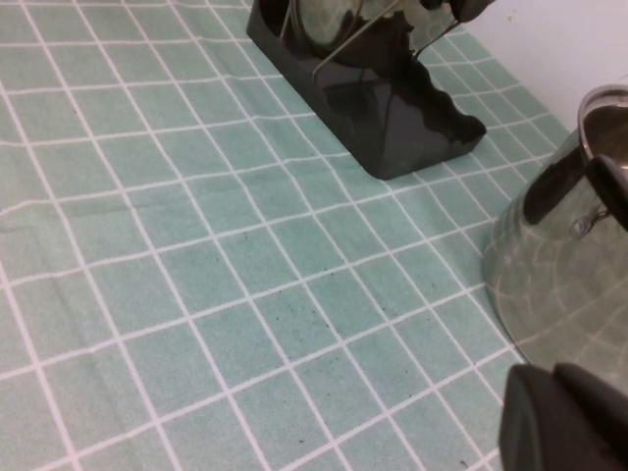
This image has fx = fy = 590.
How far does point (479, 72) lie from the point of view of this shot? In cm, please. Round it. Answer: 64
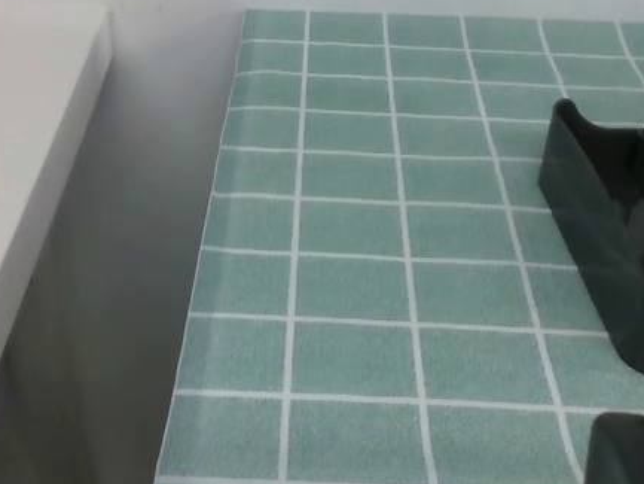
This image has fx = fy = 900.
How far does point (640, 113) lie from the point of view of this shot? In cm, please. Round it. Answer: 52
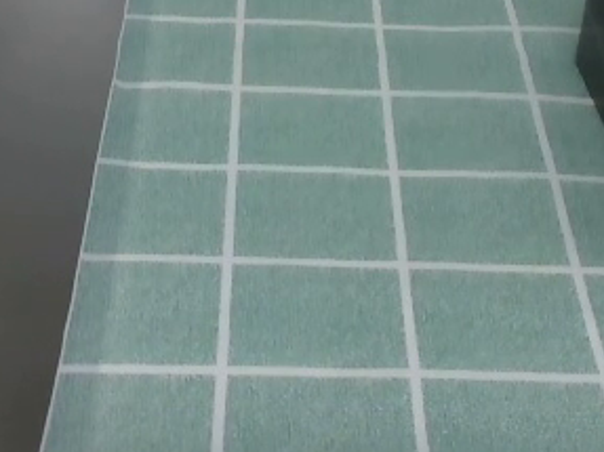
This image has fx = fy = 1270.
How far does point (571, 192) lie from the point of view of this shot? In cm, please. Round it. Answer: 40
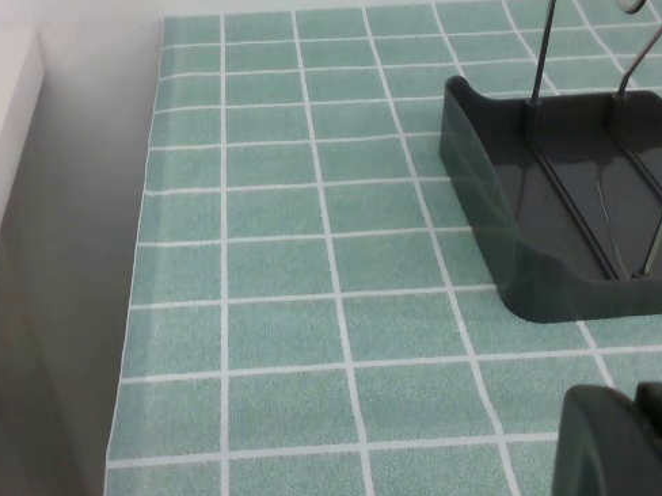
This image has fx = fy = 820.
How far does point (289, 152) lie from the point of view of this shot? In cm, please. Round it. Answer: 46
